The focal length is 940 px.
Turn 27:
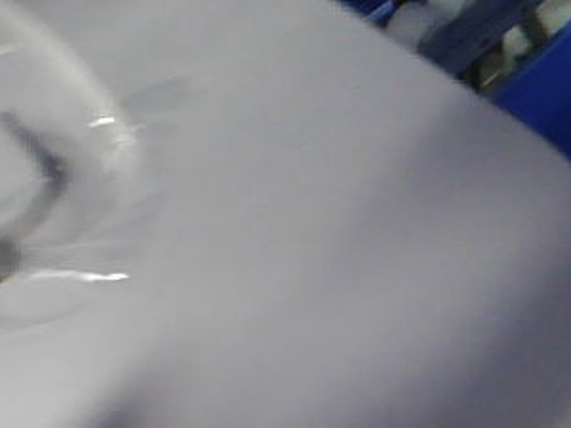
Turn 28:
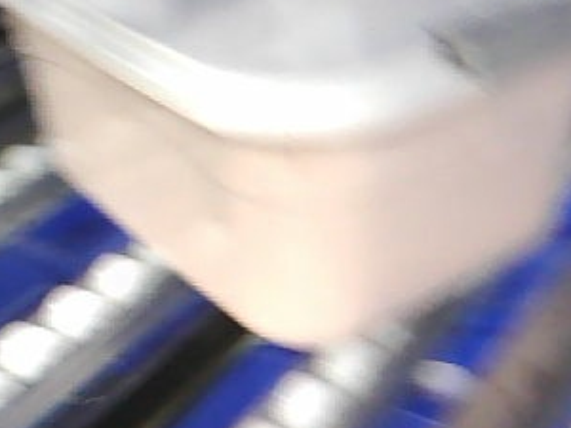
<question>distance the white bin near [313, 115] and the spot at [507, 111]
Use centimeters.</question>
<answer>10.3 cm</answer>
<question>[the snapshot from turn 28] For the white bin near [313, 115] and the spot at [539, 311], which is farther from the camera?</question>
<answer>the spot at [539, 311]</answer>
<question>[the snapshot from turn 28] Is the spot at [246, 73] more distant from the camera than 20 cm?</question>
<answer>yes</answer>
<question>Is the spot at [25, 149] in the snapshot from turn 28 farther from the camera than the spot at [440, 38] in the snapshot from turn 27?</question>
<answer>yes</answer>
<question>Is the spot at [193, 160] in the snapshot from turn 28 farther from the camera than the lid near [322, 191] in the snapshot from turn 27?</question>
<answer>yes</answer>
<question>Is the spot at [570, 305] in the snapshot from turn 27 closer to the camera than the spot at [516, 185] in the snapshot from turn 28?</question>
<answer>yes</answer>
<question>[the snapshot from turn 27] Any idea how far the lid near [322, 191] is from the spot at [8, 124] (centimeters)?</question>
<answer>7.4 cm</answer>
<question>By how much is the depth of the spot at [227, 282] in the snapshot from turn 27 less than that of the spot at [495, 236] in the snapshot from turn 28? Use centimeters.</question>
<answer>25.6 cm</answer>
